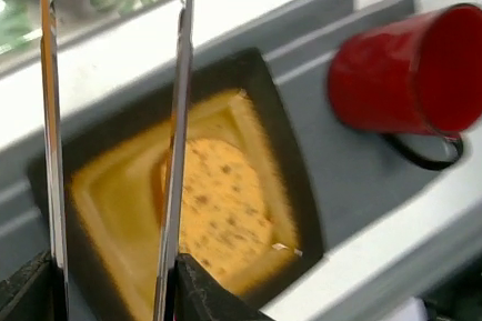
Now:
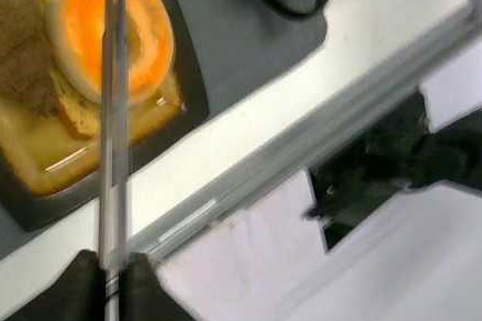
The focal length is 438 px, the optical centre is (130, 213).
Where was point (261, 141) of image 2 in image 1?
[372, 271]
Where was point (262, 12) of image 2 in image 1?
[382, 148]
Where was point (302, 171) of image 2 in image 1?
[412, 300]
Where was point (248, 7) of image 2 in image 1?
[368, 144]
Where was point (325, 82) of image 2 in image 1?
[443, 208]
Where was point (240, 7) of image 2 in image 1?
[360, 145]
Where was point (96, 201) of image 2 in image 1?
out of view
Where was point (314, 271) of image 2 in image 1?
out of view
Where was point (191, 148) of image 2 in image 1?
[301, 283]
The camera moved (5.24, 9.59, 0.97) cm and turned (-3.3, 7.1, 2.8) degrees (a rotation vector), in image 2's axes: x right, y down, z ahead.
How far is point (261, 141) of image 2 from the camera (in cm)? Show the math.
In image 1: (372, 271)
Lens distortion: small
With the camera's turn undone = (372, 271) rotated by (3.3, -7.1, -2.8) degrees = (306, 233)
Parallax in y = 233 - 141 = 92 px
Pixels from centre = 233 - 213 = 20 px
Depth = (focal length * move down - pixels from centre * move ahead) / parallax = (438 * 9.59 - 20 * 0.97) / 92 = (4200.42 - 19.4) / 92 = 4181.02 / 92 = 45.4 cm
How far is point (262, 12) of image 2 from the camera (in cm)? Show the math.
In image 1: (382, 148)
Lens distortion: small
With the camera's turn undone = (382, 148) rotated by (3.3, -7.1, -2.8) degrees = (313, 116)
Parallax in y = 116 - 12 = 104 px
Pixels from centre = 116 - 213 = -97 px
Depth = (focal length * move down - pixels from centre * move ahead) / parallax = (438 * 9.59 - (-97) * 0.97) / 104 = (4200.42 - (-94.09)) / 104 = 4294.51 / 104 = 41.3 cm
